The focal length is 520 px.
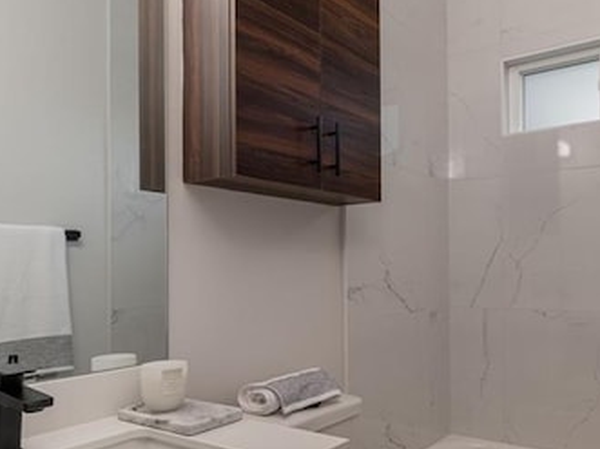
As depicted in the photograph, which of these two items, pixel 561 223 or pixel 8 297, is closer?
pixel 8 297

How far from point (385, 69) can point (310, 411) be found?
1.41 m

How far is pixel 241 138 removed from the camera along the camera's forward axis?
52.7 inches

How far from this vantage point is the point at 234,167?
52.0 inches

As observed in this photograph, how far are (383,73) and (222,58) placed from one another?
3.18ft

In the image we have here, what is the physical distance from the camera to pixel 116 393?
4.19ft

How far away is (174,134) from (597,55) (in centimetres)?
184

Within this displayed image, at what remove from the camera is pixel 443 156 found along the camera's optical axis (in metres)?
2.49

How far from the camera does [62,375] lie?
47.5 inches

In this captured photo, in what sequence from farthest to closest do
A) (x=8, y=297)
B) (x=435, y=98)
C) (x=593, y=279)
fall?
(x=435, y=98), (x=593, y=279), (x=8, y=297)

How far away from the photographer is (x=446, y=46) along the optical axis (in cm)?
256

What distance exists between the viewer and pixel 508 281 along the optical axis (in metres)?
2.27

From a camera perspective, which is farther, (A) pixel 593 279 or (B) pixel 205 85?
(A) pixel 593 279

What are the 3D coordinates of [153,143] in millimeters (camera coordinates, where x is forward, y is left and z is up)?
(1405, 352, 197)

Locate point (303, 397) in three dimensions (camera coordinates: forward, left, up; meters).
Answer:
(1.39, -0.02, -0.47)

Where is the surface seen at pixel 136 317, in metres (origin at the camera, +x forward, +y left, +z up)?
(1.35, 0.39, -0.23)

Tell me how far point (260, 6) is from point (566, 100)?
1562 millimetres

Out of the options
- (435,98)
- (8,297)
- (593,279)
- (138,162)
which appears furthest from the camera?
(435,98)

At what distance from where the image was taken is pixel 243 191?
1586 mm

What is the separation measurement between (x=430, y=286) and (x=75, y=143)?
1598 millimetres

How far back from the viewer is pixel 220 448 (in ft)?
3.39

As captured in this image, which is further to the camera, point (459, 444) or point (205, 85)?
point (459, 444)

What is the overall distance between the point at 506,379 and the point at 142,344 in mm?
1651
